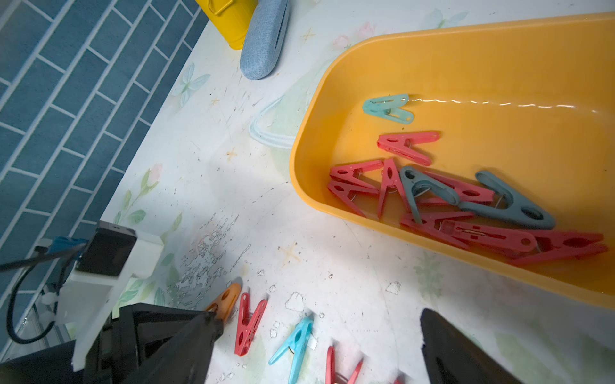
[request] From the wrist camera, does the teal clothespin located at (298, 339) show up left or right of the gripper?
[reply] left
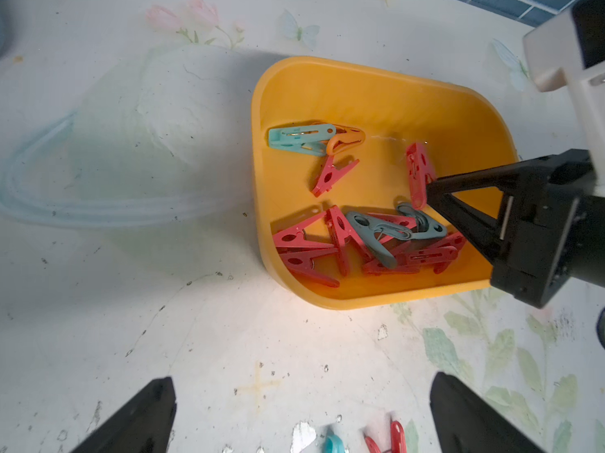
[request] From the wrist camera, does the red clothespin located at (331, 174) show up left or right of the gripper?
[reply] right
